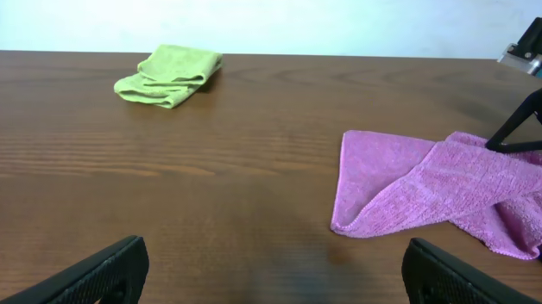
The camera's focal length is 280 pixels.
Depth estimate for point column 213, row 294, please.
Answer:
8.9 inches
Estimate the distance from the camera to point column 117, row 250.
Answer:
3.2 inches
From where this photo was taken, how far away is point column 28, row 38?
Answer:
22.6 inches
What is the true 3D distance from point column 265, row 134 to point column 117, row 250?
Answer:
12.3 inches
Looking from the camera, how much further away is point column 269, row 117 than point column 151, row 147?
Answer:
2.4 inches
So how far away from us is point column 257, row 153 in this picture?
Answer:
14.0 inches
How far away does point column 265, row 134 sit from the point where this was shot?
Answer:
15.2 inches
How far is it from point column 269, row 117 over to point column 257, row 153?
Answer:
3.3 inches
